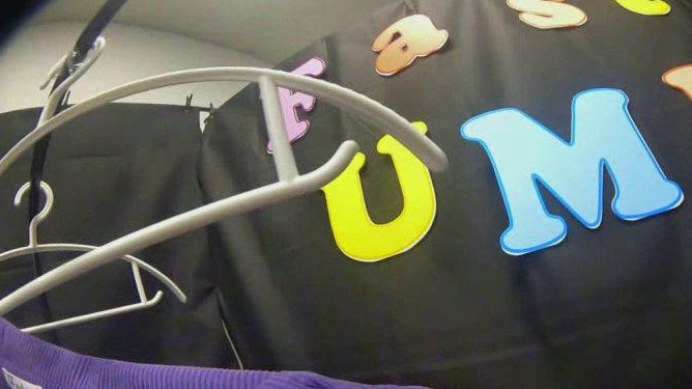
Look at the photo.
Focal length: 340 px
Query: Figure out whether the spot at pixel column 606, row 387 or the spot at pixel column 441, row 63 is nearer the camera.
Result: spot at pixel column 606, row 387
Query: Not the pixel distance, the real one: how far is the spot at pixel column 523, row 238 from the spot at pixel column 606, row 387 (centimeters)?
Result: 33.0
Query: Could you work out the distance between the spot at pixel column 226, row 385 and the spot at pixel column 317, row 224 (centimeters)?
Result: 64.9
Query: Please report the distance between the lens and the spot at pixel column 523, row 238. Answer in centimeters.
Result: 48.1
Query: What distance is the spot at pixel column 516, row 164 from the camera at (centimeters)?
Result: 52.9
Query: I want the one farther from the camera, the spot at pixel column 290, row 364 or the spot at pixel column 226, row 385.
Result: spot at pixel column 290, row 364
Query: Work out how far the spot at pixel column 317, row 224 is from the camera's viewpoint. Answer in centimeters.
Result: 77.1
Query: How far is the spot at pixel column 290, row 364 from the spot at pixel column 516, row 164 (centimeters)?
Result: 70.6
